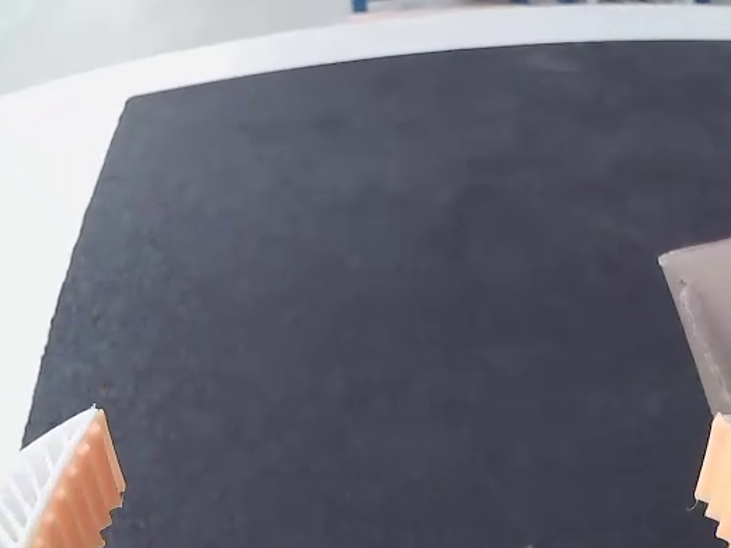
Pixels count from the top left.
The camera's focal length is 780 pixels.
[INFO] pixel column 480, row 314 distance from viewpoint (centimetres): 49.3
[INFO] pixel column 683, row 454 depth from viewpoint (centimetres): 38.6
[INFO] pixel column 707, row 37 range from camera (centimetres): 86.5
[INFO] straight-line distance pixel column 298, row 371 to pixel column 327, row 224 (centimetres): 15.7
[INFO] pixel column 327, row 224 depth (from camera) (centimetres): 59.1
